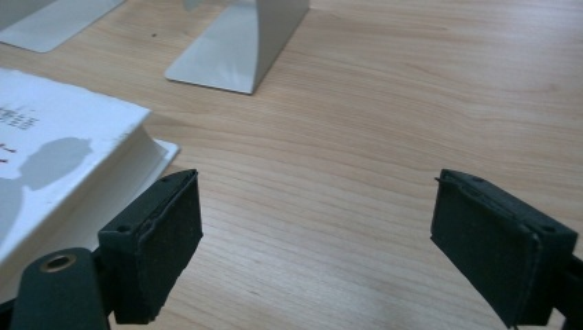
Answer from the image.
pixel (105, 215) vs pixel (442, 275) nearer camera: pixel (442, 275)
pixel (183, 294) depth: 5.6 inches
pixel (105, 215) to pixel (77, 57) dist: 7.9 inches
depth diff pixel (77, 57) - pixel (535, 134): 3.8 inches
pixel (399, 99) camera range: 8.1 inches
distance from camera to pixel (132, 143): 6.3 inches
